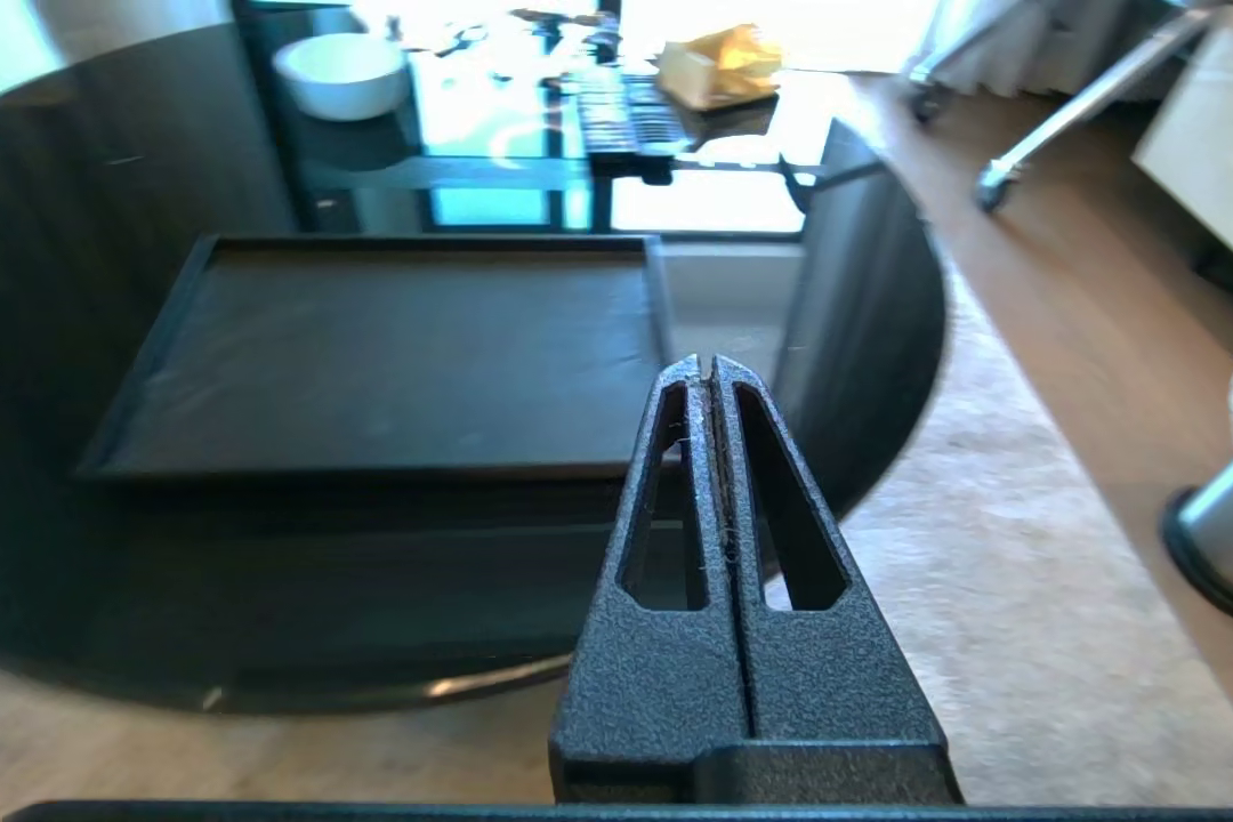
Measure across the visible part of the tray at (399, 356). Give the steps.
Physical size ≈ 37.0 cm
Endpoints: (136, 358), (671, 354)
Size in pixels = sqrt((671 - 136)^2 + (358 - 354)^2) = 535 px
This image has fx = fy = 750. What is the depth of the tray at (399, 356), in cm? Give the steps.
Distance from the camera = focal length * physical size / size in pixels = 750 * 37.0 / 535 = 51.9 cm
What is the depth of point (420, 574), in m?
0.414
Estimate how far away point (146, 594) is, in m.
0.391
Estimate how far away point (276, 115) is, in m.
0.760
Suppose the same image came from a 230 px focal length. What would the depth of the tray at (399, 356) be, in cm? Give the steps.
Distance from the camera = focal length * physical size / size in pixels = 230 * 37.0 / 535 = 15.9 cm
